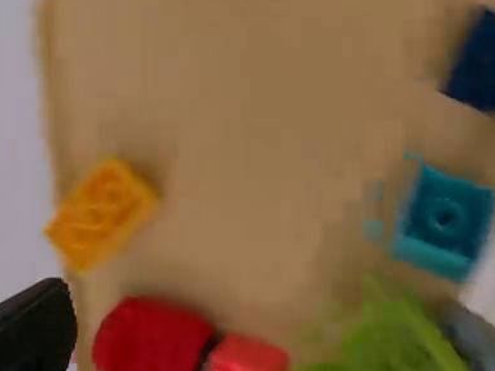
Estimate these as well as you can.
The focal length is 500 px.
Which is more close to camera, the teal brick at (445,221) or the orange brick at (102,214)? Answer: The teal brick
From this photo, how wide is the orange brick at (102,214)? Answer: 38 mm
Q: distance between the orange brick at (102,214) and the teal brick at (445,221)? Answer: 166 mm
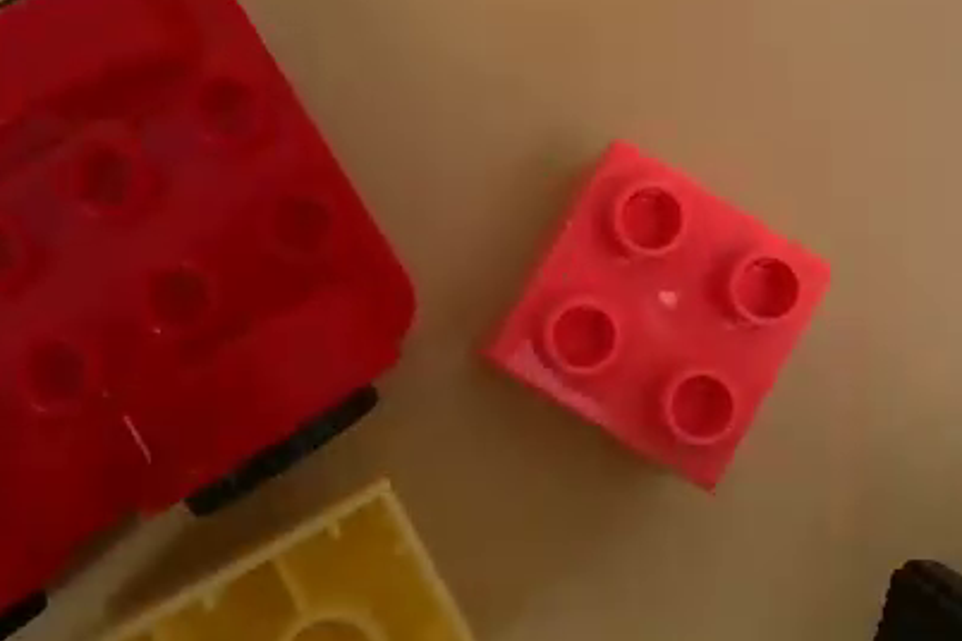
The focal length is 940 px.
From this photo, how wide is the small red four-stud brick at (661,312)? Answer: 33 mm
